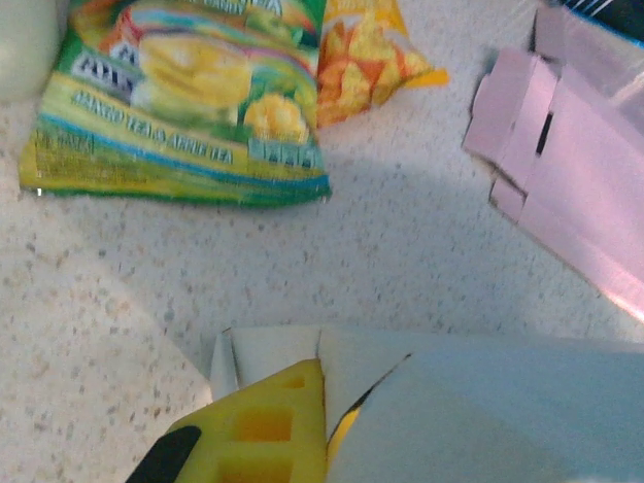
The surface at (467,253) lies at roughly 27.1 cm from the camera.
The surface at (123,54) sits 17.3 cm from the camera.
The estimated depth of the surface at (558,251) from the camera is 31.5 cm.
